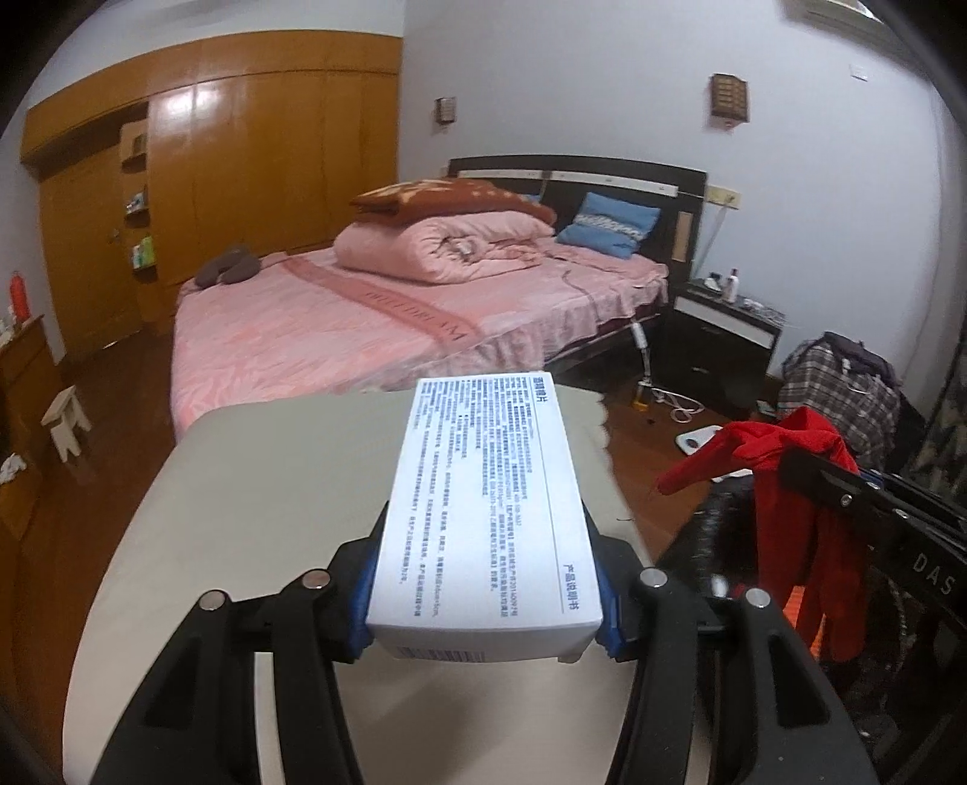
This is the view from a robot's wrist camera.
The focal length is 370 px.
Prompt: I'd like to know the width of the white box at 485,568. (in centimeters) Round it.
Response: about 5 cm

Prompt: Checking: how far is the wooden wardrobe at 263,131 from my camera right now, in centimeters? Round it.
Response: about 192 cm

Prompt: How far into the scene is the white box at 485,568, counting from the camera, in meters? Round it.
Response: about 0.08 m

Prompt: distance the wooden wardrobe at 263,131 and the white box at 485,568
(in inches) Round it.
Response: about 134 in

